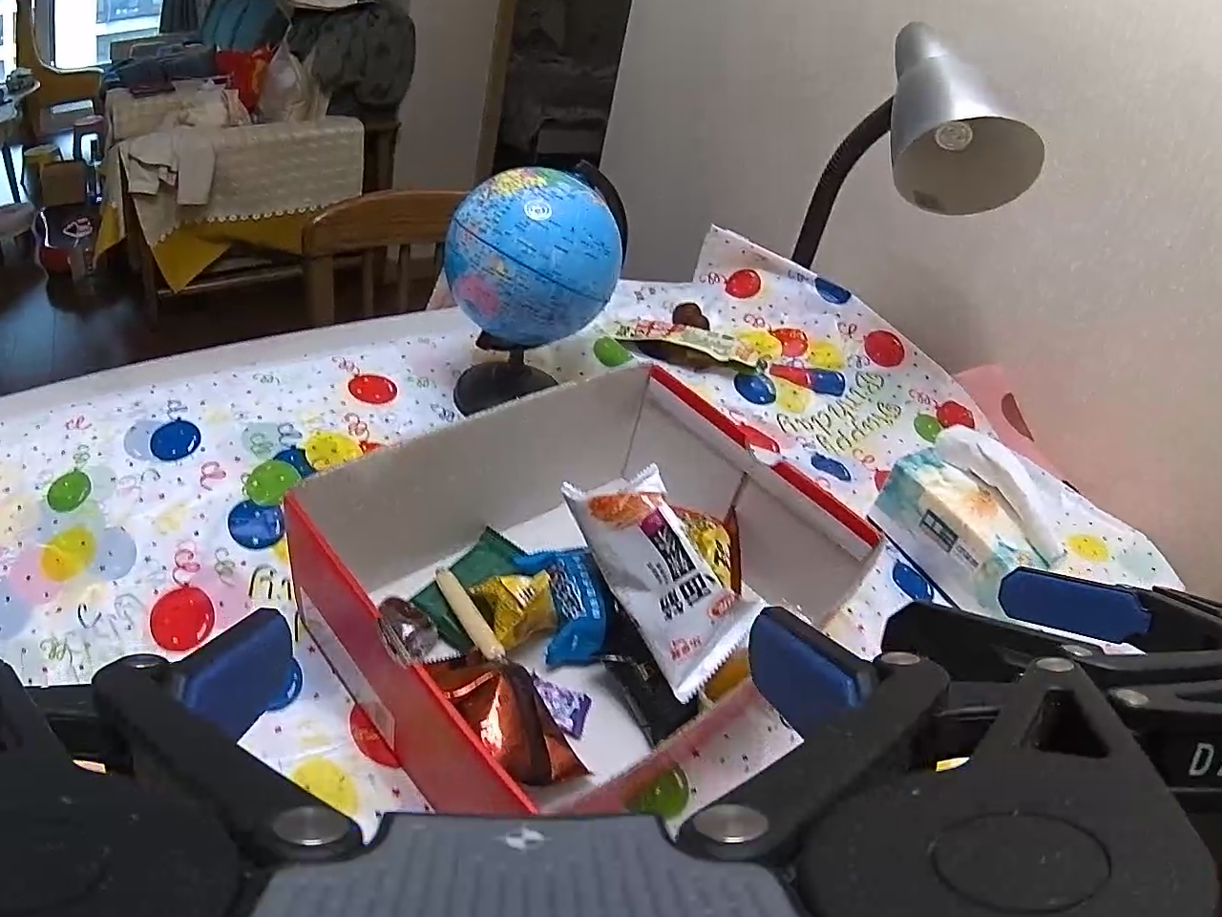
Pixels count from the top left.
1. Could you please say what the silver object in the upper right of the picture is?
It is a desk lamp with a flexible black neck.
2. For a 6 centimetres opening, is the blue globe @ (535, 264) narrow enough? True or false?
False.
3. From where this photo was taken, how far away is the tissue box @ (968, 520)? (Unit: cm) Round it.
47
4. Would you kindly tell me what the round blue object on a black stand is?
It is a small globe of the Earth.
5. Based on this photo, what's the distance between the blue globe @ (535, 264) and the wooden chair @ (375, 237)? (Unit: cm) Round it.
52
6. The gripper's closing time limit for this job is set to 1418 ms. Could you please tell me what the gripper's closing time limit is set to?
1418 ms
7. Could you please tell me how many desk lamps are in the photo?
One desk lamp
